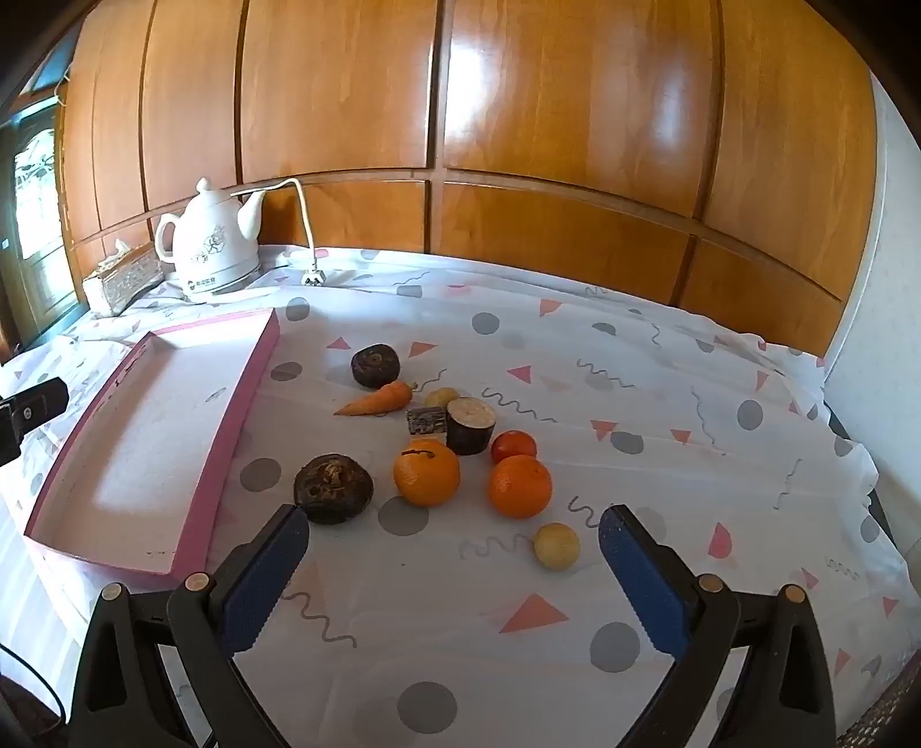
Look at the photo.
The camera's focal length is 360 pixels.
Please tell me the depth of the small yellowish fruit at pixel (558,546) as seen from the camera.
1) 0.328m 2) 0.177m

2)

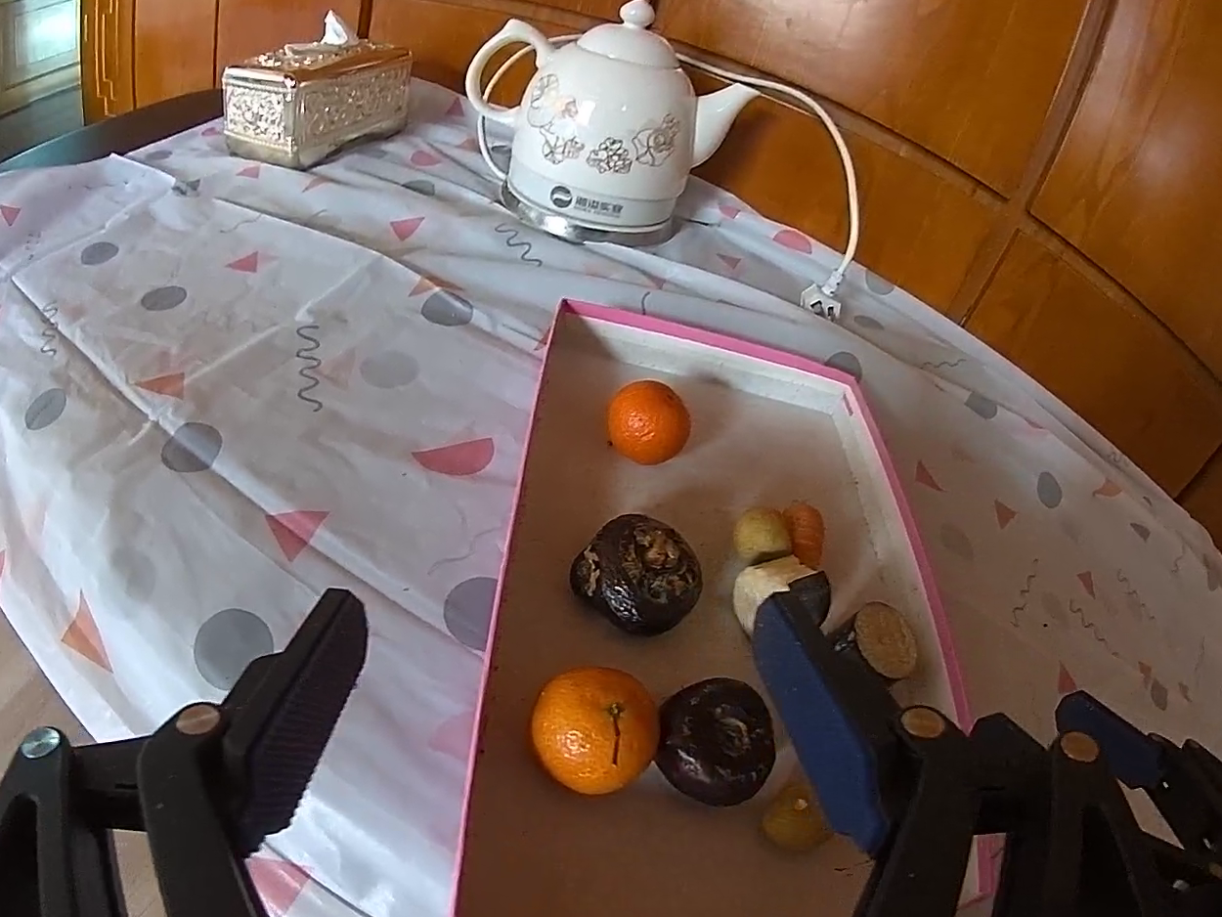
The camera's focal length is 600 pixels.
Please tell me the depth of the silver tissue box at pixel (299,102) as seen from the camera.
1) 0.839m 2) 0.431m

2)

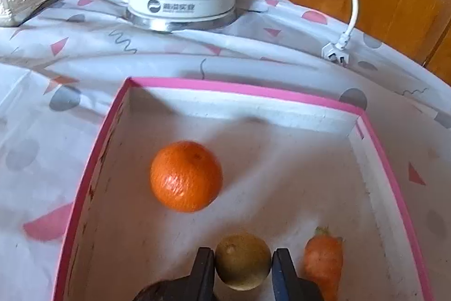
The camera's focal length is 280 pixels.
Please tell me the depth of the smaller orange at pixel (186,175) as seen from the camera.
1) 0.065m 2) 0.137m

2)

